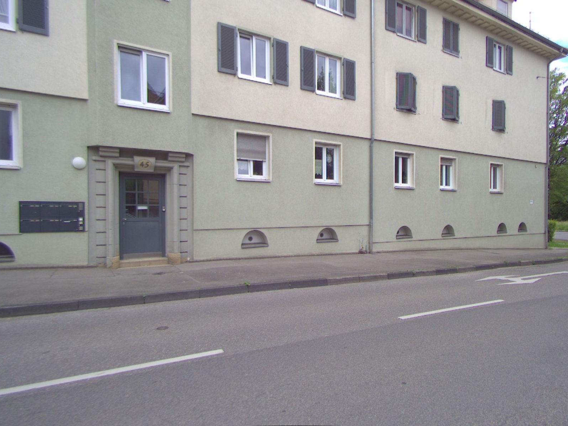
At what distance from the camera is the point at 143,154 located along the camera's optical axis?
9.58 meters

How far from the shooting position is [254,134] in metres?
11.2

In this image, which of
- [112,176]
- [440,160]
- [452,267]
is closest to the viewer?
[112,176]

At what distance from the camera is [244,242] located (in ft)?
36.7

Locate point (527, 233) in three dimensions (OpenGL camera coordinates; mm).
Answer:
(13743, -1126, -19161)

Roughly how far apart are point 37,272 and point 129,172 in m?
3.15

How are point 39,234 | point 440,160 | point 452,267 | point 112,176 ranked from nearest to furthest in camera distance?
point 39,234
point 112,176
point 452,267
point 440,160

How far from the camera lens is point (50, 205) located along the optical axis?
8474 mm

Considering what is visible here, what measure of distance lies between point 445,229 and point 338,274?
32.4 feet

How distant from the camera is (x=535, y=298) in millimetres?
6690

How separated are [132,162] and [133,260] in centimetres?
249

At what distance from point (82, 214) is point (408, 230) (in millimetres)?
11750

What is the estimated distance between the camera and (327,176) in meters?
12.7

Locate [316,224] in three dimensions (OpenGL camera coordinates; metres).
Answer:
(1.16, -0.37, -12.27)

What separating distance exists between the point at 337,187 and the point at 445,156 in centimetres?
657

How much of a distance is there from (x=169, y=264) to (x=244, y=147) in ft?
13.4

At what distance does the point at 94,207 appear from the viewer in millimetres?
8993

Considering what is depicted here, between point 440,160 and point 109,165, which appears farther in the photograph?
point 440,160

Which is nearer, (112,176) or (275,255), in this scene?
(112,176)

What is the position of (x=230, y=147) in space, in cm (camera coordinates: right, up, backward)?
(-161, 190, -1066)

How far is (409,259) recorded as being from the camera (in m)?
11.3

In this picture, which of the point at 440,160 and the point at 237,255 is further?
the point at 440,160

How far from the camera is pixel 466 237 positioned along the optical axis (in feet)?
54.1
